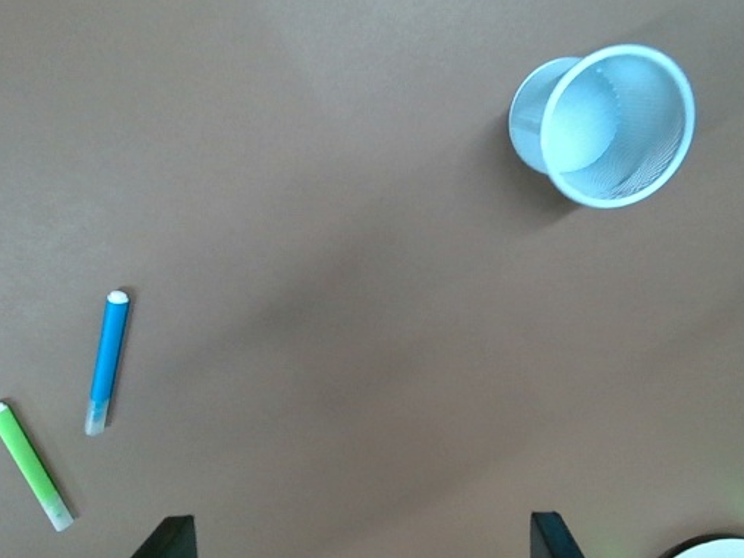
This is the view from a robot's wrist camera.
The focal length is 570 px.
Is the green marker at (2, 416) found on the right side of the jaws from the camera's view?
no
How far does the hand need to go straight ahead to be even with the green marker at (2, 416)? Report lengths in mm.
Still 305 mm.
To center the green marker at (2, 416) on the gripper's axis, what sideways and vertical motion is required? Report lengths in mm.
It's 320 mm left and 59 mm down.
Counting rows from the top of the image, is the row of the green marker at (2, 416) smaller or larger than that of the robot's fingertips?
The row number is smaller for the green marker at (2, 416).
